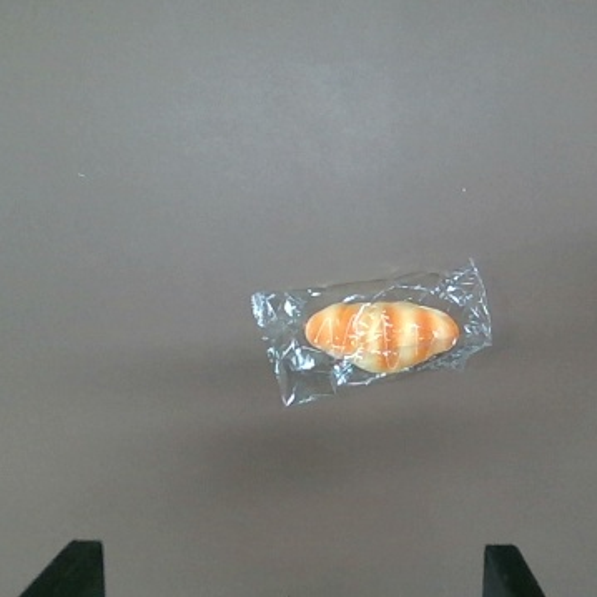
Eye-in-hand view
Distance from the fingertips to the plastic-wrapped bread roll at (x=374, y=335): 385 mm.
